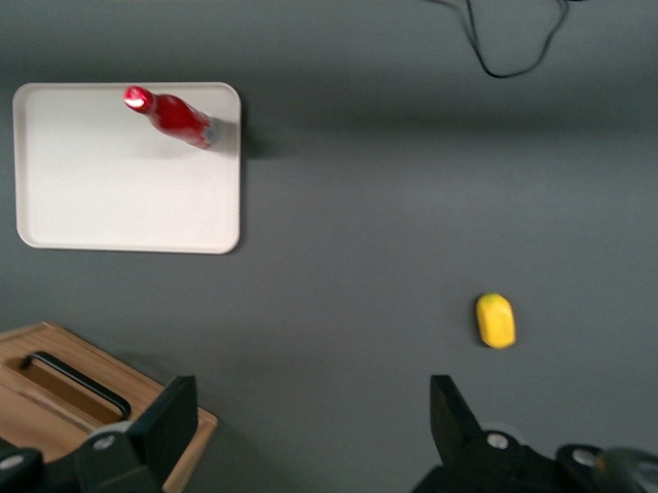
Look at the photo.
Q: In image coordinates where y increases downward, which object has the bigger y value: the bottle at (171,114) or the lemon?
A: the lemon
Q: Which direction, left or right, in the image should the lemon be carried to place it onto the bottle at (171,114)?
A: left
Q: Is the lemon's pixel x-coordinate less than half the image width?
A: no
